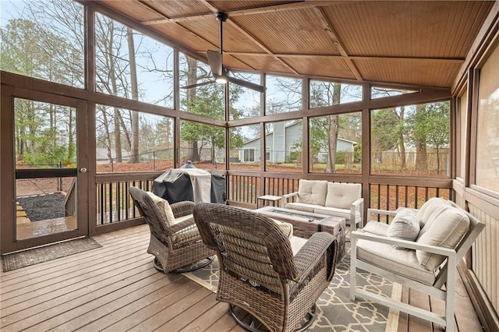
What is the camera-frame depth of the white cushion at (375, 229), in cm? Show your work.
Edge pixels: (362, 229), (387, 235)
Physical span parallel to the image plane ~ 32.0 cm
Apparent span = sqrt((387 - 362)**2 + (235 - 229)**2) = 26 px
Focal length ~ 220 px
Depth = focal length * physical span / apparent span = 220 * 32.0 / 26 = 270.8 cm
